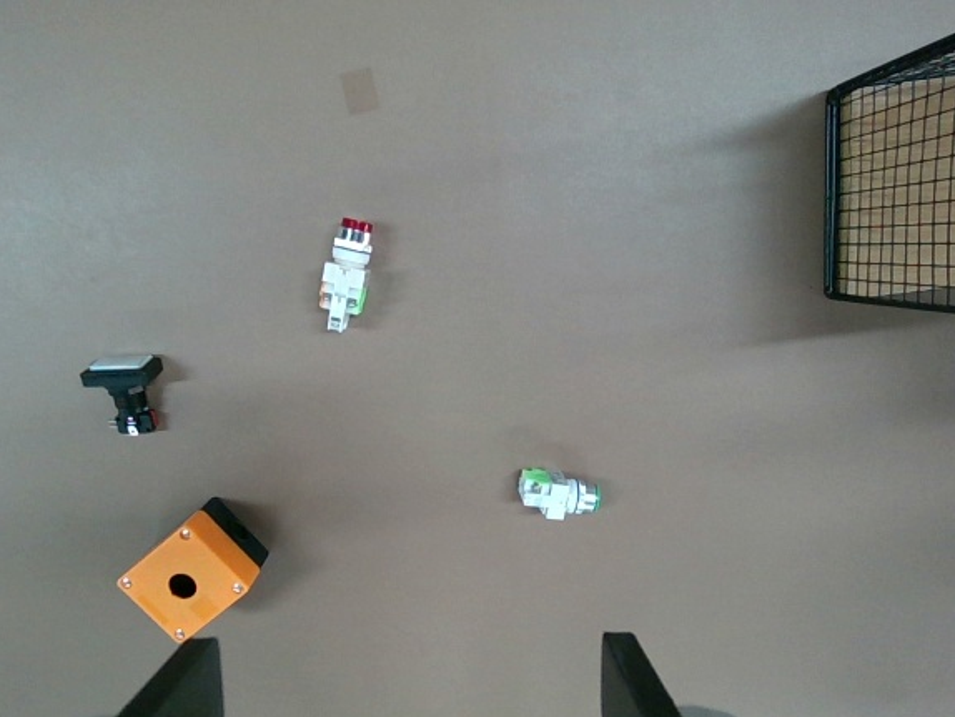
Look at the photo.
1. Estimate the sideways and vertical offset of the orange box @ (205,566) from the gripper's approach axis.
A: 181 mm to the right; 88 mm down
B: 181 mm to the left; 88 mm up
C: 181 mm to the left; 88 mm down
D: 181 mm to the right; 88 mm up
C: 181 mm to the left; 88 mm down
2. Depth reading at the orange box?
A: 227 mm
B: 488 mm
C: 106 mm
B: 488 mm
